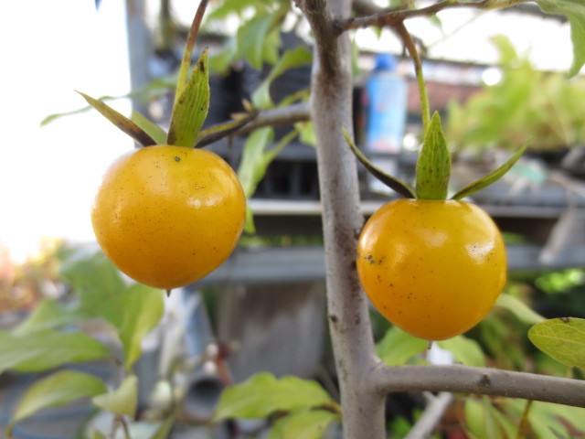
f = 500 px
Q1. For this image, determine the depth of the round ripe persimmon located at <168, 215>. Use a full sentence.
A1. From the look of it, the round ripe persimmon located at <168, 215> is 8.1 centimetres from the camera.

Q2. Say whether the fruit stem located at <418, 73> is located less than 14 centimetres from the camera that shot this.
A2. yes

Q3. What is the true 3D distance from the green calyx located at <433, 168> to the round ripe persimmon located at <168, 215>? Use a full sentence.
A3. The round ripe persimmon located at <168, 215> lies at a distance from the green calyx located at <433, 168> of about 4.6 centimetres.

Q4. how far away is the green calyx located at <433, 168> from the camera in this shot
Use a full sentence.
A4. From the viewpoint of this photo, the green calyx located at <433, 168> is 8.7 centimetres away.

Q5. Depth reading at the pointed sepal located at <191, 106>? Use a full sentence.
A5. From the viewpoint of this photo, the pointed sepal located at <191, 106> is 8.8 centimetres away.

